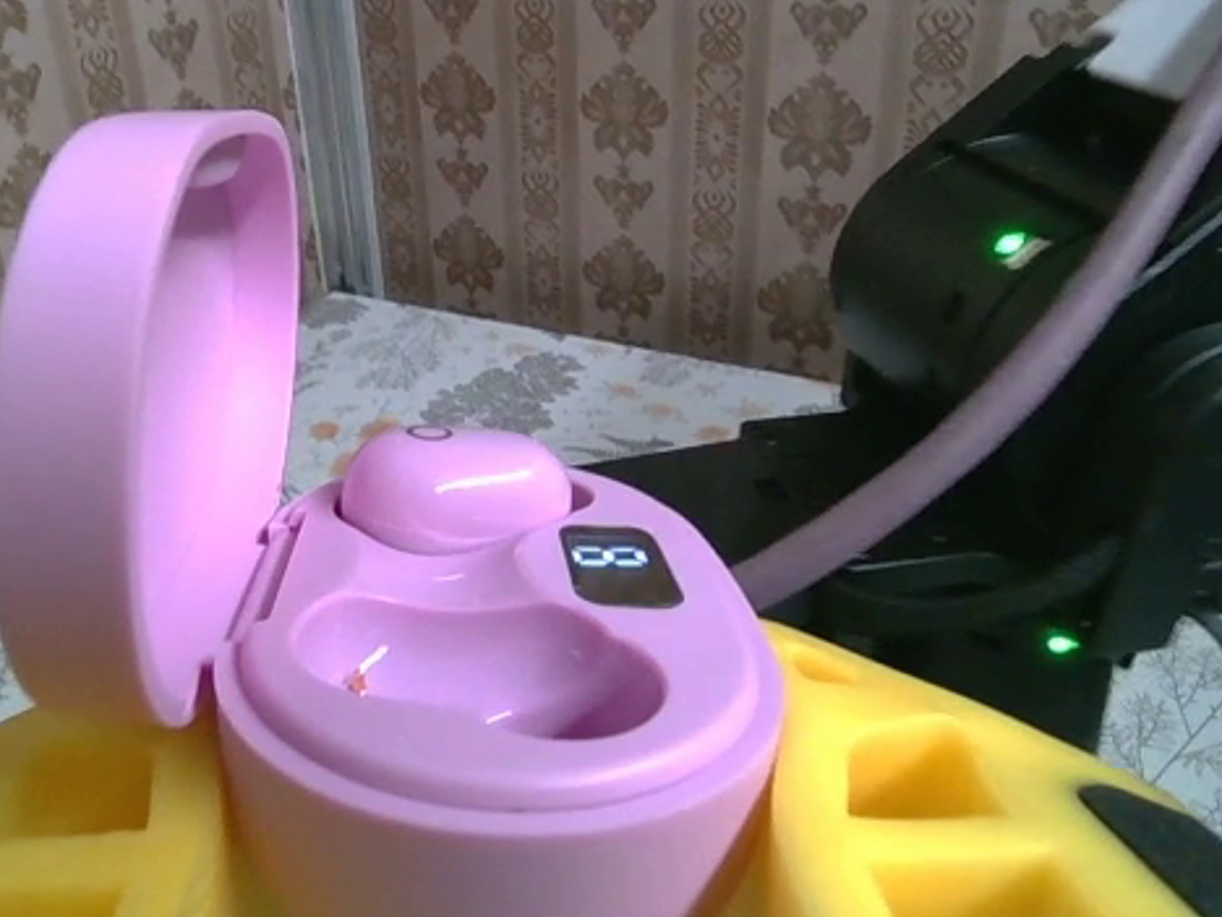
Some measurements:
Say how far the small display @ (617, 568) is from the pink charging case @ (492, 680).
about 0.6 inches
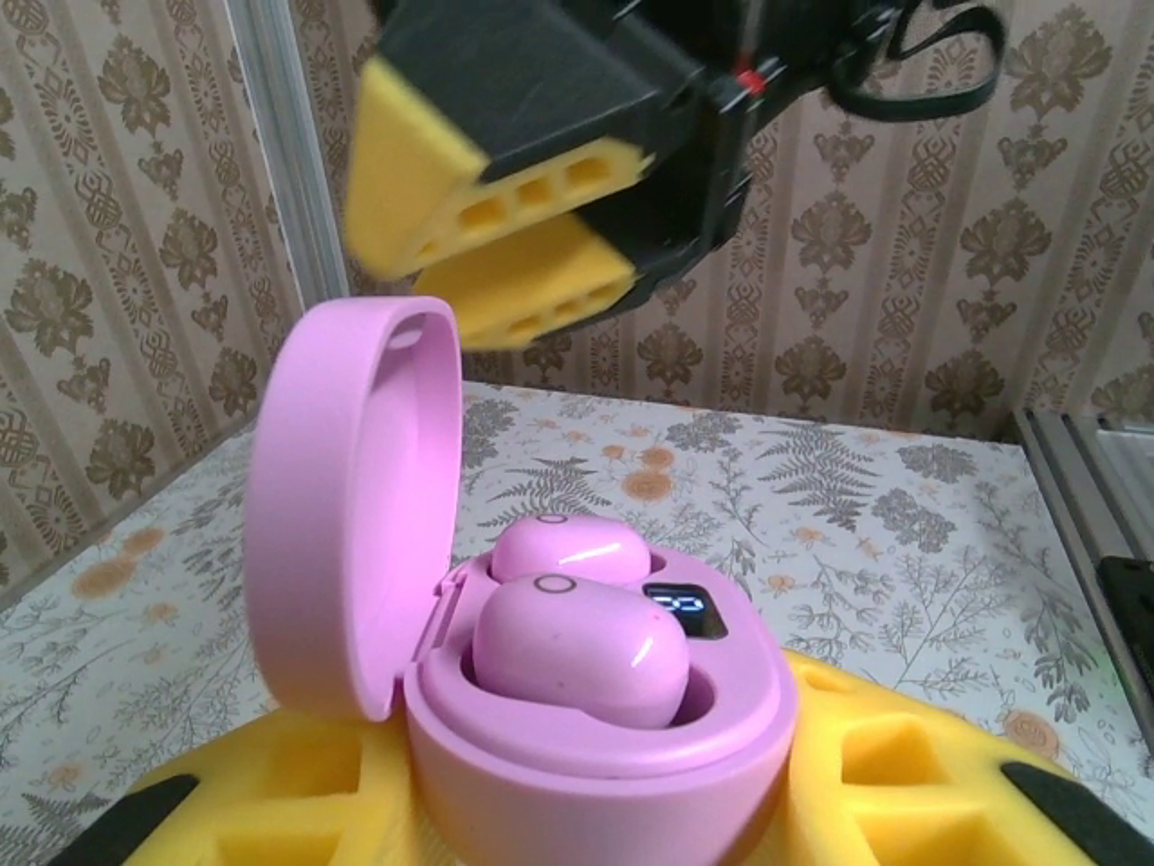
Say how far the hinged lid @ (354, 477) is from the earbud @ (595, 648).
about 1.0 inches
